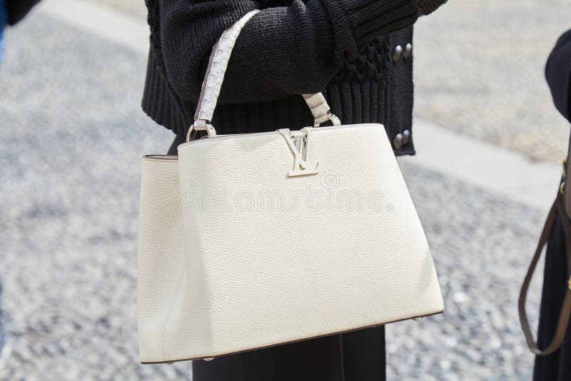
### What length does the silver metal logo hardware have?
6 cm

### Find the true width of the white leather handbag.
37 cm

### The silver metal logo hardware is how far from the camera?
123 cm

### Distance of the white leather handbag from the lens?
122 cm

